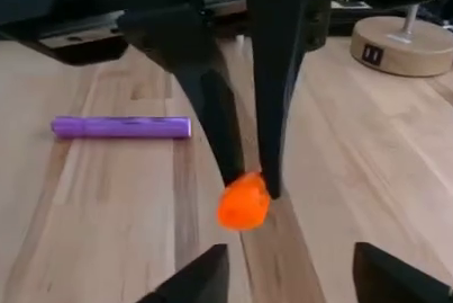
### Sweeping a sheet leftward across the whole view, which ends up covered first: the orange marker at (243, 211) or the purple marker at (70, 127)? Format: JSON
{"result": "the orange marker"}

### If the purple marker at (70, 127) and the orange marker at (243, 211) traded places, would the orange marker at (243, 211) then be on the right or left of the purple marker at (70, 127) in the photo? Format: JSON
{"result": "left"}

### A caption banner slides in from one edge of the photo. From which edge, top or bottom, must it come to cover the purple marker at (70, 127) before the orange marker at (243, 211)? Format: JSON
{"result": "top"}

